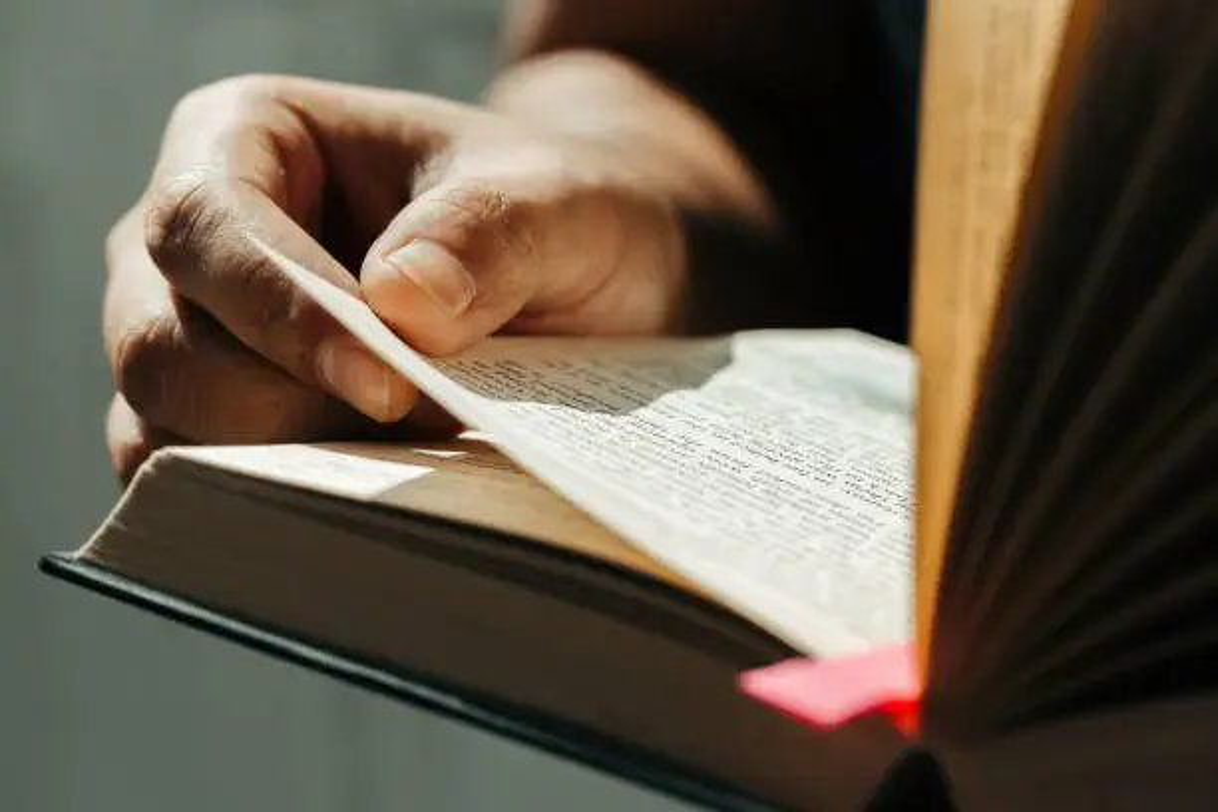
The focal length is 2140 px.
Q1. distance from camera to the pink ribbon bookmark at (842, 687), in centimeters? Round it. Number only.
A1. 33

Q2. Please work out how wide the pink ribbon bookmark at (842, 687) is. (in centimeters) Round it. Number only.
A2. 1

